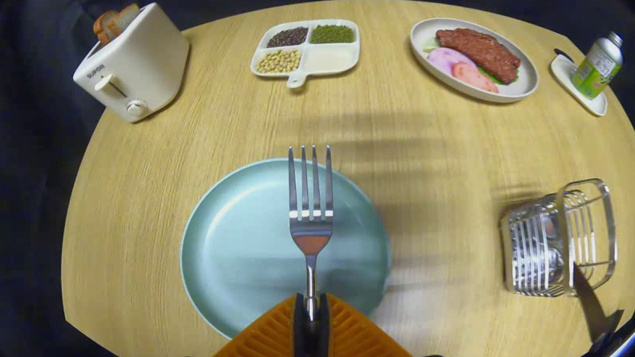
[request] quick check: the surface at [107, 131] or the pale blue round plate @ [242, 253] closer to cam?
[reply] The pale blue round plate @ [242, 253] is nearer.
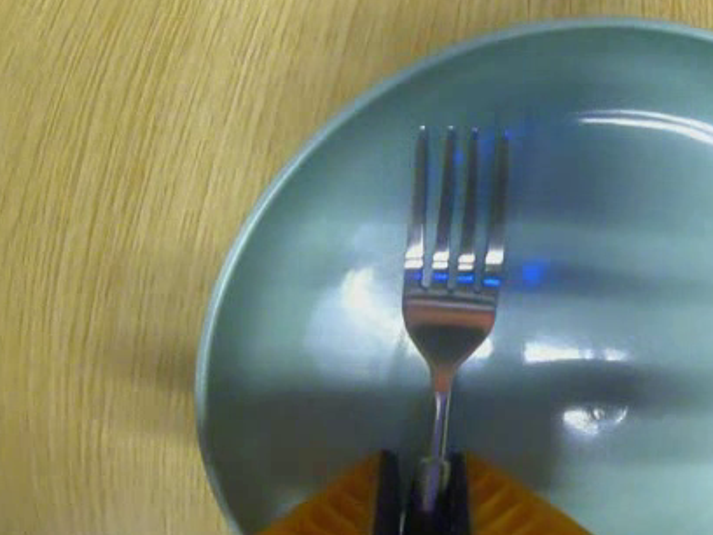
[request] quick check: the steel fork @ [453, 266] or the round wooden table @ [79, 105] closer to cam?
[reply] The steel fork is nearer.
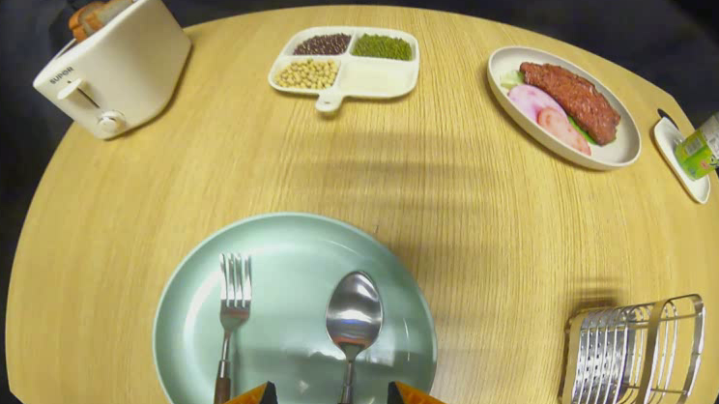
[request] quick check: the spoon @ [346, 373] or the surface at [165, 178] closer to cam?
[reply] The spoon @ [346, 373] is nearer.
